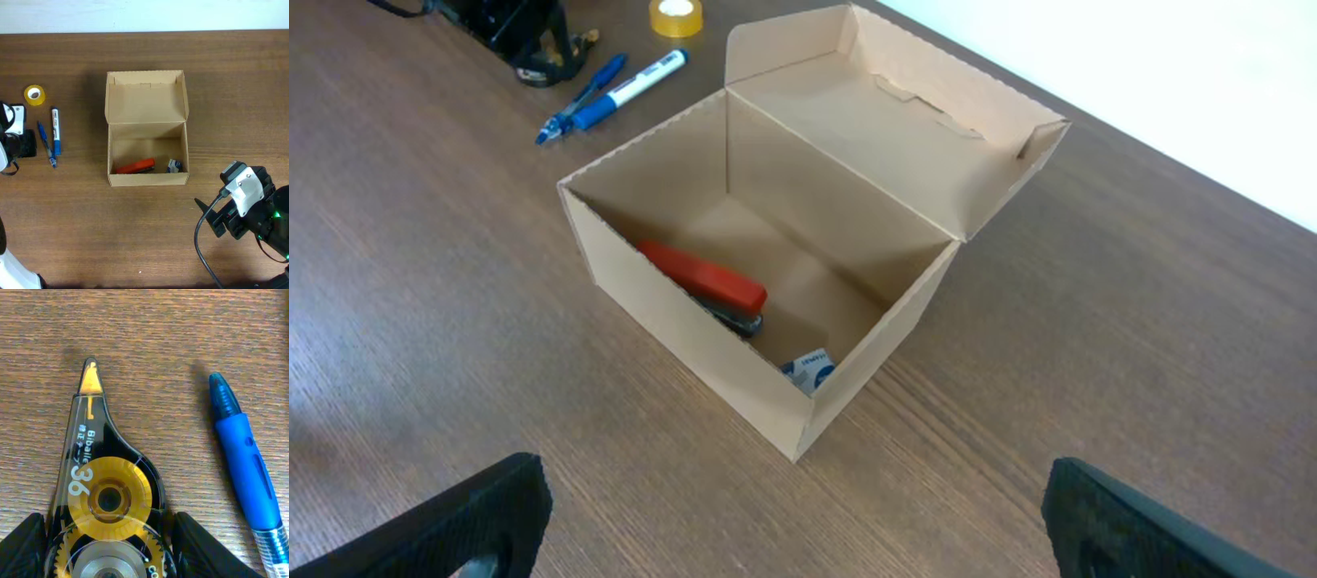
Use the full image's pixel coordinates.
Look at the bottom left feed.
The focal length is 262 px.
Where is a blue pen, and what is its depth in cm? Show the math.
Pixel: (249, 473)
Edge pixels: (232, 484), (267, 472)
Size in pixels = √((267 − 232)² + (484 − 472)²) = 37 px
Physical size ≈ 1.2 cm
Depth = focal length × physical size ÷ size in pixels = 262 × 1.2 ÷ 37 = 8.5 cm
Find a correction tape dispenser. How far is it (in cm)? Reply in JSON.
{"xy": [94, 461], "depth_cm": 8.5}
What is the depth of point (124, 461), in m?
0.09
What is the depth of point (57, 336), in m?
0.11
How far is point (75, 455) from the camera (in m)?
0.09
